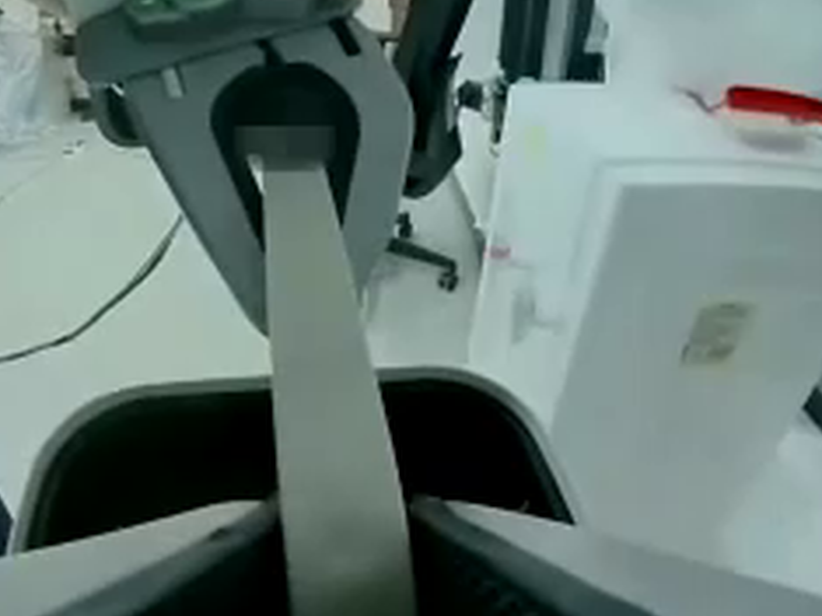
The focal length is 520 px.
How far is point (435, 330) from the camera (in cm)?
150.8
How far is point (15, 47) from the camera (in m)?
2.948
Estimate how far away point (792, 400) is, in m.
0.417
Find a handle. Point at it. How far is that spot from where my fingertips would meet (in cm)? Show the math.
Where the fingertips would meet: pixel (321, 492), depth ≈ 10.7 cm
Handle: pixel (327, 502), depth ≈ 10.0 cm
Forward = object depth - fingertip depth = 10.0 - 10.7 = -0.7 cm
Right of the fingertips ≈ 0.2 cm
Down from the fingertips ≈ -0.1 cm
Straight-line distance = sqrt(forward^2 + right^2 + down^2) = sqrt((-0.7)^2 + 0.2^2 + (-0.1)^2) = 0.7 cm
